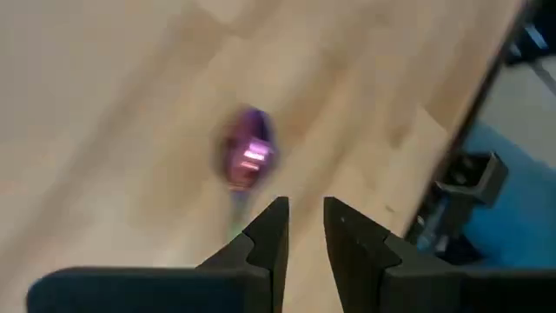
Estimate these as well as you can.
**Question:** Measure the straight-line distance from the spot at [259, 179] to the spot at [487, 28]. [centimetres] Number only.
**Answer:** 36.0

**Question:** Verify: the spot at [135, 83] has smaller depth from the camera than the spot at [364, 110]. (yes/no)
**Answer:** Yes.

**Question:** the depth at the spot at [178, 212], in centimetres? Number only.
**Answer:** 22.7

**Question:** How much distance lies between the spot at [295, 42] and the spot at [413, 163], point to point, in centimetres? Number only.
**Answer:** 18.2

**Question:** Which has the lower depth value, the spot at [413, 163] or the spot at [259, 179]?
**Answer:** spot at [259, 179]

